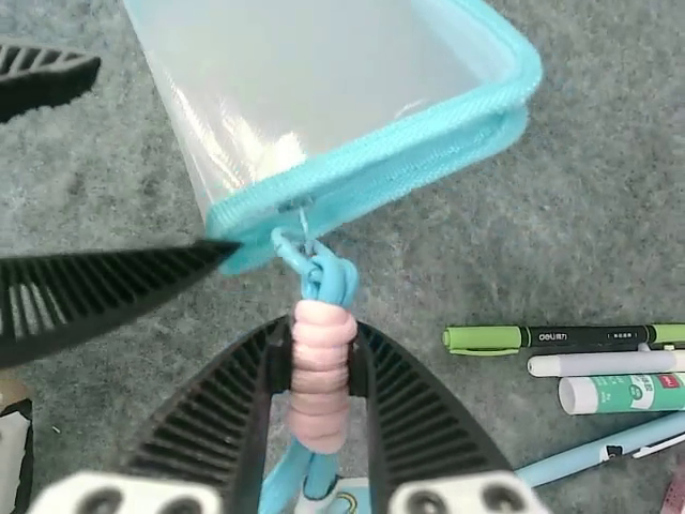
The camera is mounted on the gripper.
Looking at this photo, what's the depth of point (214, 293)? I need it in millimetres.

267 mm.

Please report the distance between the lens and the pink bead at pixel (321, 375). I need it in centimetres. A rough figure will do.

13 cm.

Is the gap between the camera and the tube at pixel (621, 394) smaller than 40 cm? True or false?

True.

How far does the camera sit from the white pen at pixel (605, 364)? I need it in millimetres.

267 mm.

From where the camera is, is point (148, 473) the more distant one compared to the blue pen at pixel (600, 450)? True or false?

False.

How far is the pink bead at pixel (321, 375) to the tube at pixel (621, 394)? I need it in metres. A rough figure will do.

0.21 m.

